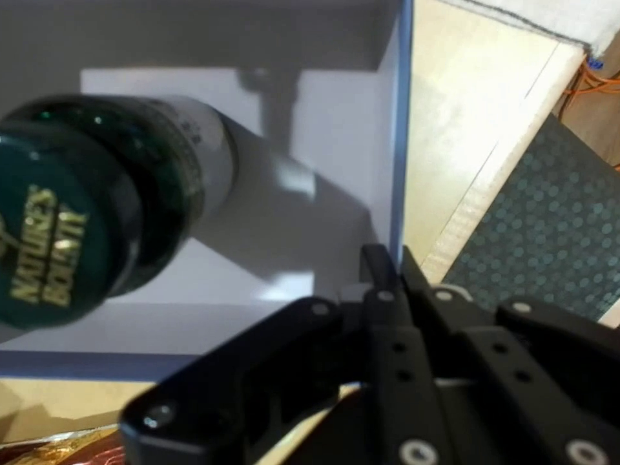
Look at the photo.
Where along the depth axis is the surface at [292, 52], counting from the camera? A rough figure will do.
Approximately 17 cm.
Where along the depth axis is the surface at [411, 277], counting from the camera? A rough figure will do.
Approximately 14 cm.
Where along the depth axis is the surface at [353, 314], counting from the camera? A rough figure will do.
Approximately 13 cm.
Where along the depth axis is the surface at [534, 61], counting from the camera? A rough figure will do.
Approximately 31 cm.
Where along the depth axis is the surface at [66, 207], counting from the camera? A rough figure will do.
Approximately 9 cm.
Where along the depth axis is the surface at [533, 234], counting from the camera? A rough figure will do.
Approximately 66 cm.
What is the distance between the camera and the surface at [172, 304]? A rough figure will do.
Its depth is about 20 cm.
